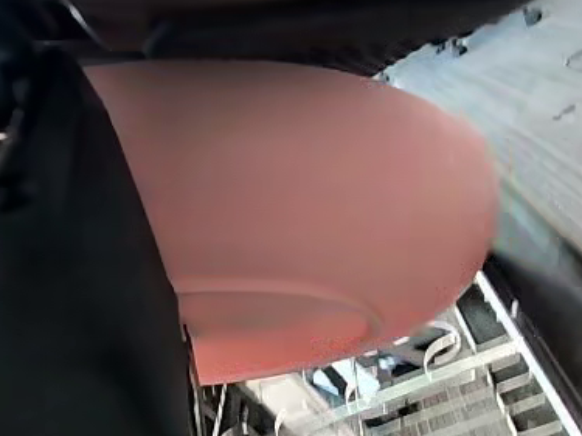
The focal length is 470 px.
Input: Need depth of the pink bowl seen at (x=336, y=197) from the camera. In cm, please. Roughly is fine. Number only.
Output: 10
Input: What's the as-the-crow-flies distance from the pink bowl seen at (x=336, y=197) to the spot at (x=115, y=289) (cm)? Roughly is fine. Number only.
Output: 5
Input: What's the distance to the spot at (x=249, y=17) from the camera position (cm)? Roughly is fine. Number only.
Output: 7
